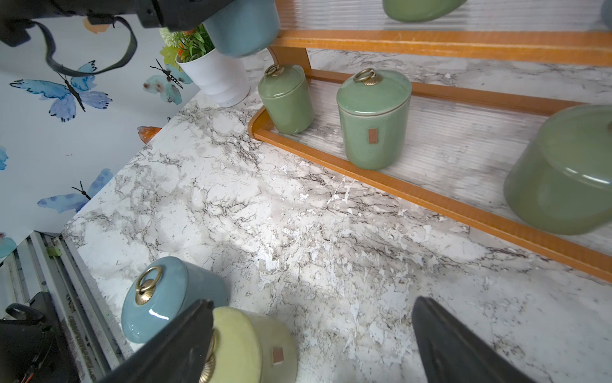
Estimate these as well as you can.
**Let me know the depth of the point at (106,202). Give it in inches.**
17.8 in

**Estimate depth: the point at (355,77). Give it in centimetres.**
23.9 cm

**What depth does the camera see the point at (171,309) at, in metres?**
0.201 m

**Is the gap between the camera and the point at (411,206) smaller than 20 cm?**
No

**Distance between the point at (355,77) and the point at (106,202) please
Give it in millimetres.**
543 mm

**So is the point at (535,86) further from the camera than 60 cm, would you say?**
No

